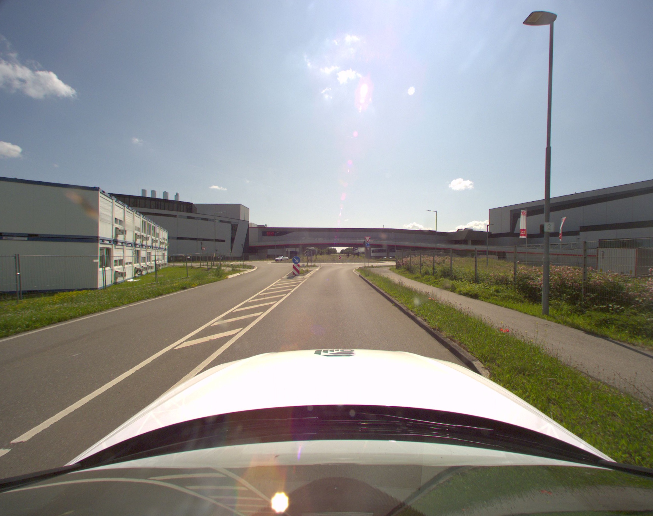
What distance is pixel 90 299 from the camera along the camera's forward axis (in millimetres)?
8060

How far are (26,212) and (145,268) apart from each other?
11.3 meters

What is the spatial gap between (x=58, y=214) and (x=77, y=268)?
2850 mm

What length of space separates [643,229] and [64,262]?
112 meters

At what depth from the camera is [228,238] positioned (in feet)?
260

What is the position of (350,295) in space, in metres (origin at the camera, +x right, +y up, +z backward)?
(0.78, -1.50, -9.60)

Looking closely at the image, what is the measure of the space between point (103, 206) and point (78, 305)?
397 inches

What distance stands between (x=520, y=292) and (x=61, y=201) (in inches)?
844

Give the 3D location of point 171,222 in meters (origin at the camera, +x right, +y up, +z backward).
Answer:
(-44.10, 9.34, -67.50)

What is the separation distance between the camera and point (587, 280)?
21.6ft

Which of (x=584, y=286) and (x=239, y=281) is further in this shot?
(x=239, y=281)

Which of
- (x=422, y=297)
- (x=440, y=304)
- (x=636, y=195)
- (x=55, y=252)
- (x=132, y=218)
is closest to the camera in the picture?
(x=440, y=304)

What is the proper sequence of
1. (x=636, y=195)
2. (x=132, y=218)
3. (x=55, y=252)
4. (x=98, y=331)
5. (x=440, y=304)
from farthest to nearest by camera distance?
(x=636, y=195), (x=132, y=218), (x=55, y=252), (x=440, y=304), (x=98, y=331)

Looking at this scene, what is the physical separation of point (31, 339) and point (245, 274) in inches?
673

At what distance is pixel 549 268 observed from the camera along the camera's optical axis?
817 cm

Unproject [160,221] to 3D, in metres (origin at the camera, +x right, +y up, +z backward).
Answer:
(-46.06, 9.32, -65.93)

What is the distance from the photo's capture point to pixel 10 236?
12.3 metres

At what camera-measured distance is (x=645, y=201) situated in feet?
257

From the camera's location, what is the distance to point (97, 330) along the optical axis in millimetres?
5277

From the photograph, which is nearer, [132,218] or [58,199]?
[58,199]

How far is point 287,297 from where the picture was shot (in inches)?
367

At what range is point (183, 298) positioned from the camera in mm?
9275

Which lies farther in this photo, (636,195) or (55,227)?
(636,195)
